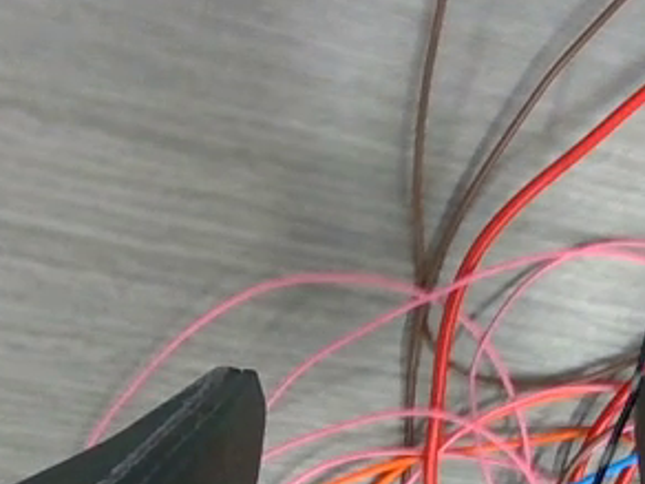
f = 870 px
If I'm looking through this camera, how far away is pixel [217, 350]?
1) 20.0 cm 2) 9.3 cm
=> 1)
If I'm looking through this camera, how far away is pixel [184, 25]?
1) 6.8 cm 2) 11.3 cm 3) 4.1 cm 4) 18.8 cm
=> 4)
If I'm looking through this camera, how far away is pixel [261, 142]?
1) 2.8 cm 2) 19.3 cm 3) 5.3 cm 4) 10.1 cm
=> 2)
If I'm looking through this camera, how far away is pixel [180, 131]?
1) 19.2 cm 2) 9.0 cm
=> 1)
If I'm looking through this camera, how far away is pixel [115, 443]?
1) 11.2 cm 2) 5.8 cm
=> 1)
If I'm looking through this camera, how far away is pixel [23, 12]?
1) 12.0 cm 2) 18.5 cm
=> 2)
